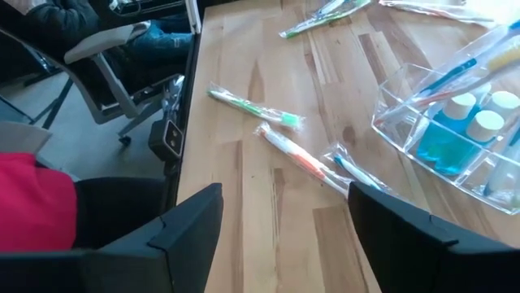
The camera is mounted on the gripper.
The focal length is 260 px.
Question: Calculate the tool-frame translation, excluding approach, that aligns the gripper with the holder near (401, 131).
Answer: The in-plane displacement from the gripper axis to the holder near (401, 131) amounts to 0.173 m to the right and 0.049 m down.

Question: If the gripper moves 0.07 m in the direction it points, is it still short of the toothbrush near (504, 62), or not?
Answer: Yes

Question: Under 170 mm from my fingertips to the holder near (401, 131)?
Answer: No

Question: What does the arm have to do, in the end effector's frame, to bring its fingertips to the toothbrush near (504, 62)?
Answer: Shift 0.178 m to the right, 0.045 m up and 0.119 m forward.

